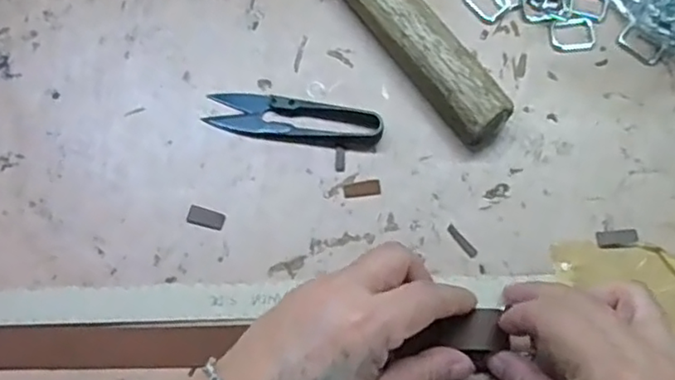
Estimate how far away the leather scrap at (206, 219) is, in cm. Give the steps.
Endpoints: (188, 212), (224, 223)
Physical size ≈ 2.0 cm
Apparent size = √((224 - 188)² + (223 - 212)²) = 38 px
Focal length ≈ 650 px
Depth = focal length × physical size / apparent size = 650 × 2.0 / 38 = 34.2 cm
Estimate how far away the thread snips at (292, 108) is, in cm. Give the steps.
Endpoints: (201, 118), (380, 139)
Physical size ≈ 10.0 cm
Apparent size = √((380 - 201)² + (139 - 118)²) = 180 px
Depth = focal length × physical size / apparent size = 650 × 10.0 / 180 = 36.1 cm
